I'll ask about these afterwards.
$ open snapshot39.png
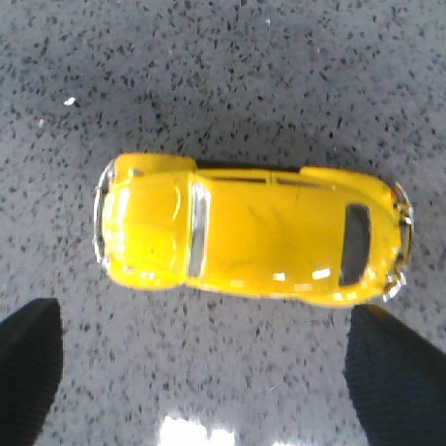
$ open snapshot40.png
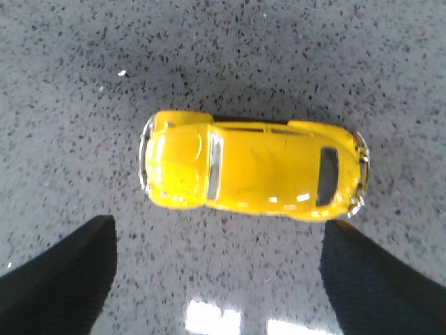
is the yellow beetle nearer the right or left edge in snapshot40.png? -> Right.
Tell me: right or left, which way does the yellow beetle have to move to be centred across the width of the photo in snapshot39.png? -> Left.
